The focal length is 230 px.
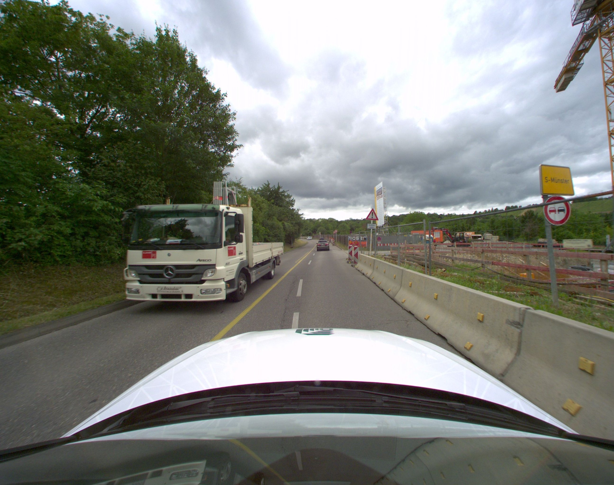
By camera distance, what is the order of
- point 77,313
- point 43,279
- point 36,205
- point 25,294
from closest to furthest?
point 77,313, point 25,294, point 43,279, point 36,205

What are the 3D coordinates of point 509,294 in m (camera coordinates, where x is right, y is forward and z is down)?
(4.40, 5.11, 1.18)

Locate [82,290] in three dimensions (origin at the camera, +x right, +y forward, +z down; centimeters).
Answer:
(-624, 628, 133)

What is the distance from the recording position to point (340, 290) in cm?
727

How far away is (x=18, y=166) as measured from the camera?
5.72m

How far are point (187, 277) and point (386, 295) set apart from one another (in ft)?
16.8

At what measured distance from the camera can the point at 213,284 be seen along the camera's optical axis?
212 inches

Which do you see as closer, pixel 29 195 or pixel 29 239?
pixel 29 239

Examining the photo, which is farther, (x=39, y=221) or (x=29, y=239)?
(x=39, y=221)

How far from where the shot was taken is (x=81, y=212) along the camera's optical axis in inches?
301

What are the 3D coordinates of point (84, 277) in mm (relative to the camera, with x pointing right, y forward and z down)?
(-6727, 6812, 1067)

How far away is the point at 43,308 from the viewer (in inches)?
203

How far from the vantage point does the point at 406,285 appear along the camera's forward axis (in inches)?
220

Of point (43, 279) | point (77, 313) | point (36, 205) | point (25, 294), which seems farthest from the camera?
point (36, 205)

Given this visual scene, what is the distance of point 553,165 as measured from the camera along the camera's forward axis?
4695 millimetres

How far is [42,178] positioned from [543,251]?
50.1ft

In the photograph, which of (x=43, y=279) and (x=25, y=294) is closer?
(x=25, y=294)

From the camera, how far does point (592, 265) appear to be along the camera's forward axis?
23.3 meters

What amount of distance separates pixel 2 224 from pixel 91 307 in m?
3.25

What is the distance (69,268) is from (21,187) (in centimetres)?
234

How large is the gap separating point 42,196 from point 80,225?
1.11m

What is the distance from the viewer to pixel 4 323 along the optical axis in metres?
4.11

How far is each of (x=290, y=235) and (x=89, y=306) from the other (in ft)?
123
